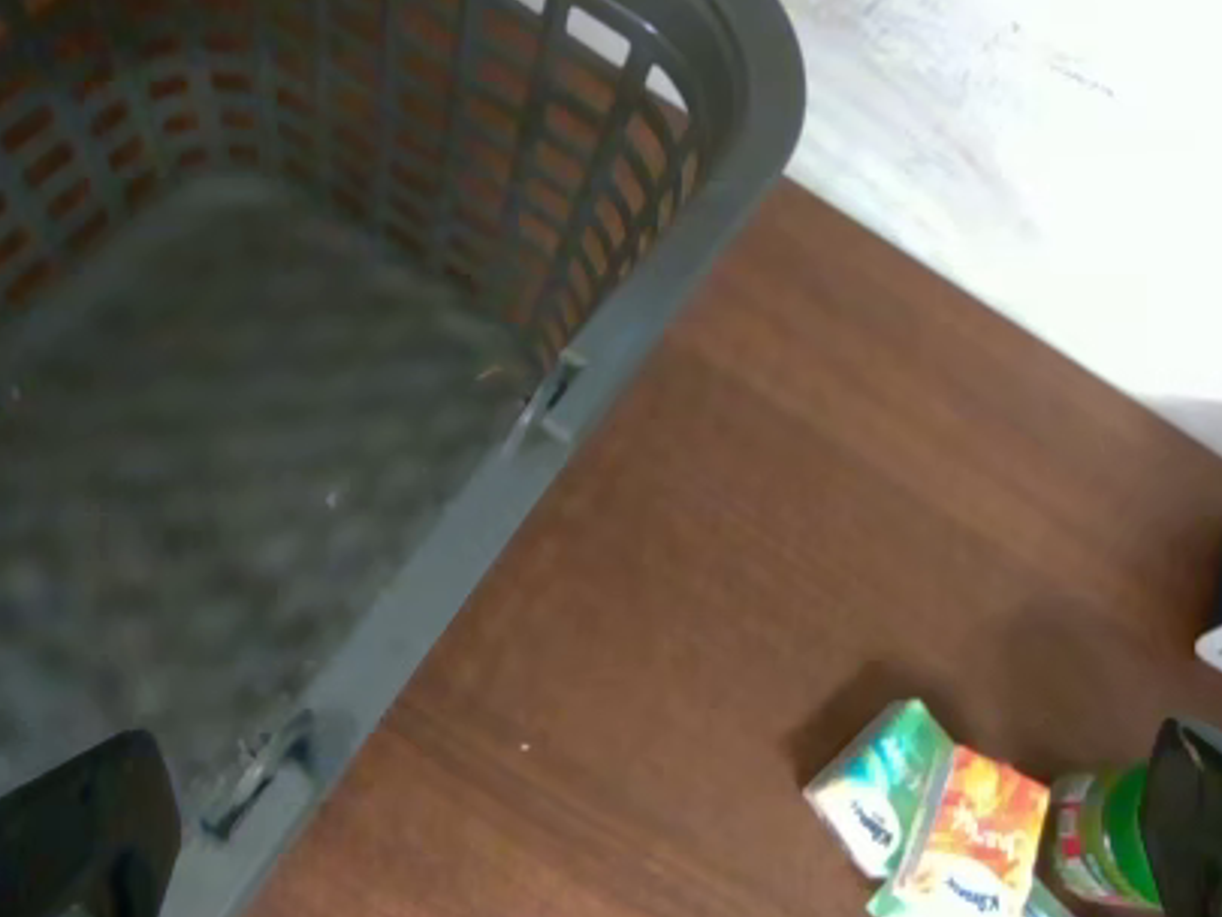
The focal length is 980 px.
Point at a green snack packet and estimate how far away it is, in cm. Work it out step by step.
Position in the image: (867, 791)
Edges: (840, 836), (943, 734)
Apparent size = sqrt((943 - 840)^2 + (836 - 734)^2) = 145 px
Actual size: about 7.2 cm
Depth = focal length * actual size / apparent size = 980 * 7.2 / 145 = 48.7 cm
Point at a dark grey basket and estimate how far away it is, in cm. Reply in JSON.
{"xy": [230, 191], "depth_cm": 50.4}
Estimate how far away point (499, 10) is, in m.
0.345
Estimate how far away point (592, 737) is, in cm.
48.2
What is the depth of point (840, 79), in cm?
57.1
